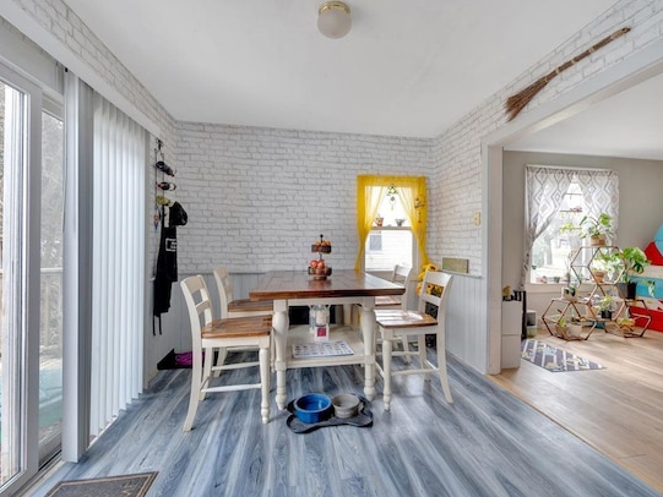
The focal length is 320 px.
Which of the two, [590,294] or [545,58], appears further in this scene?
[590,294]

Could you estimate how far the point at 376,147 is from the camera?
4.03 metres

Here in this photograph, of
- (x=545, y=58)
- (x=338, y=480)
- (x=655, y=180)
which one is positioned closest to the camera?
(x=338, y=480)

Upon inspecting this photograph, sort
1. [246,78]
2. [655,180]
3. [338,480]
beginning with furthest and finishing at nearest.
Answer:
[655,180]
[246,78]
[338,480]

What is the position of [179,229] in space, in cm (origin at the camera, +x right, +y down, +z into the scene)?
(-171, -22, 373)

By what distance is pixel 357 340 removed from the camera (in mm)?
2614

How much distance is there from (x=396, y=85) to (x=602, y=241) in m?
3.82

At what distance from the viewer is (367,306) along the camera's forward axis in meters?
2.30

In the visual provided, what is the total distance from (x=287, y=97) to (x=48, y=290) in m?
2.33

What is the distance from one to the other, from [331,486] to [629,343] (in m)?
4.41

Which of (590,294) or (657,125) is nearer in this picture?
(657,125)

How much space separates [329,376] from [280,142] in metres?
2.66

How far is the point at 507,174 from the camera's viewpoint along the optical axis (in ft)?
14.9

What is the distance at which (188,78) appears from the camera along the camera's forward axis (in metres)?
2.71

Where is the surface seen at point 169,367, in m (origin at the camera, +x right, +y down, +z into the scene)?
(-1.56, 1.16, 3.22)

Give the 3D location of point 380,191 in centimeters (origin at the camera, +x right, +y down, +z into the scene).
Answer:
(63, -72, 404)

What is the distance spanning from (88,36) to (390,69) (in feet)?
6.59

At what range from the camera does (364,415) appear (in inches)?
88.0

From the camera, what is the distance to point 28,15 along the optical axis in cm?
155

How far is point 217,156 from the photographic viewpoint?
3767 millimetres

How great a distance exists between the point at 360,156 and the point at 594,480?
11.5 feet

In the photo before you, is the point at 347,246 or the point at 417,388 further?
the point at 347,246

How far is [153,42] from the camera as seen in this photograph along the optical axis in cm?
220
